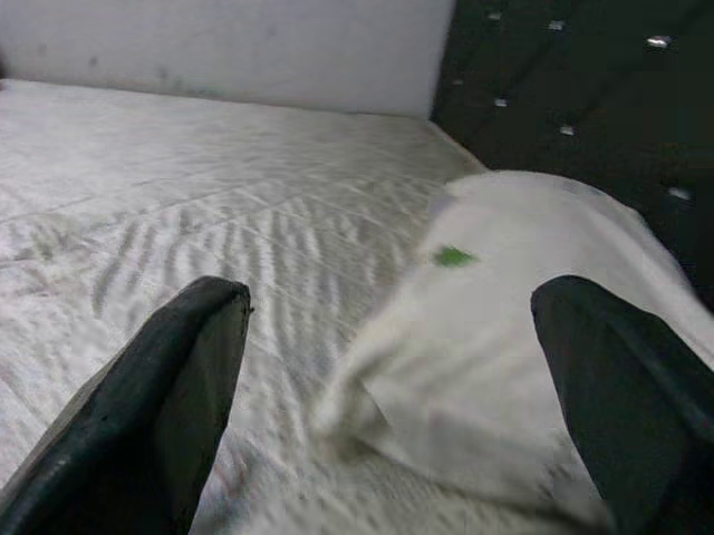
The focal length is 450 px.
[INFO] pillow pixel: x=491, y=307
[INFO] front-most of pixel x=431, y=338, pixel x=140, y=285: pixel x=431, y=338
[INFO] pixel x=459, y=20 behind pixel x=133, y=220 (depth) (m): 0.594
